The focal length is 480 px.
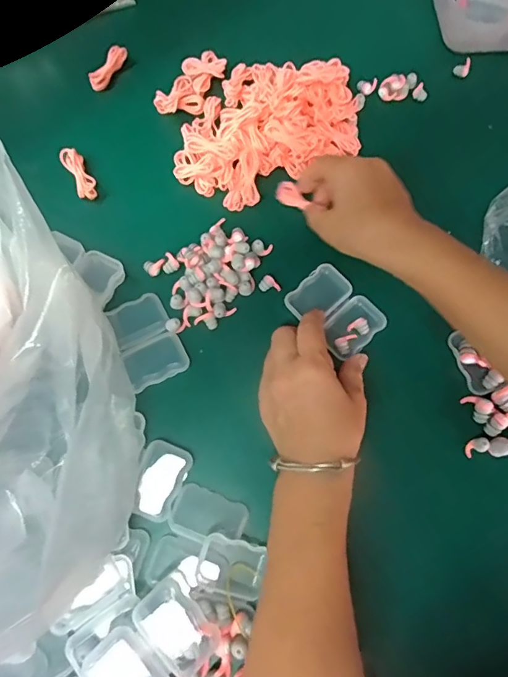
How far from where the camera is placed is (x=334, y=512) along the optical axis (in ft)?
0.986

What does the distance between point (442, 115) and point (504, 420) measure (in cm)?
31.4

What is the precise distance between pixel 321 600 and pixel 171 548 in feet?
0.439

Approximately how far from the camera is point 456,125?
0.496m

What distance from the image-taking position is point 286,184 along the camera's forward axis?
0.438 m

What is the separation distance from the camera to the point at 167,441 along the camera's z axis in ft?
1.212

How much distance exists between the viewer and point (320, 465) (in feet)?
1.037

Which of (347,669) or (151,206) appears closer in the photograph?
(347,669)

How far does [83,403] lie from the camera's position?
0.315 m

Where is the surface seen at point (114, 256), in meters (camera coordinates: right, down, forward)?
(-0.121, -0.071, 0.411)

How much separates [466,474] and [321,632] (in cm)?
22.9

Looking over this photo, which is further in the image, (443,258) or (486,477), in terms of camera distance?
(486,477)

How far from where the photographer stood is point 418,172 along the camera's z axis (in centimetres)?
49.9

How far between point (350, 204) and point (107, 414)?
0.235 m

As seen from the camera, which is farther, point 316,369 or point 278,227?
point 278,227

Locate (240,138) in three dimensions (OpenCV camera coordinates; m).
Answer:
(-0.012, -0.179, 0.426)

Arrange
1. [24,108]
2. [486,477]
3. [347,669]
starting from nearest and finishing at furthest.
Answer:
[347,669] < [486,477] < [24,108]

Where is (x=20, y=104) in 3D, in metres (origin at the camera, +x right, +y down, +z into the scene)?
(-0.231, -0.232, 0.472)

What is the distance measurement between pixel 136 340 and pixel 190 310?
50 mm

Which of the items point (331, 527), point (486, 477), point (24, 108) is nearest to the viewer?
point (331, 527)

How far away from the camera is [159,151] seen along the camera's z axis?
455mm

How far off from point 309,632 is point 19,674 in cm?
20.6

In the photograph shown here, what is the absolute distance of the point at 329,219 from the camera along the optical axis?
0.374 m
